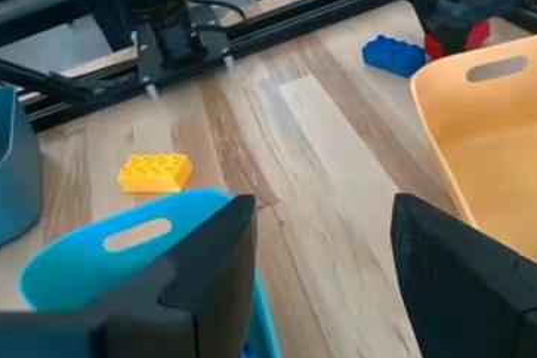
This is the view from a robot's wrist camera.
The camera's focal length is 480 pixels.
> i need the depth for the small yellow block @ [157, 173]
About 0.448 m.
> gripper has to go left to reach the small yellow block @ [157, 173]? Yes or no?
Yes.
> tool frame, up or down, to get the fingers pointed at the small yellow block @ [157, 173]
Down.
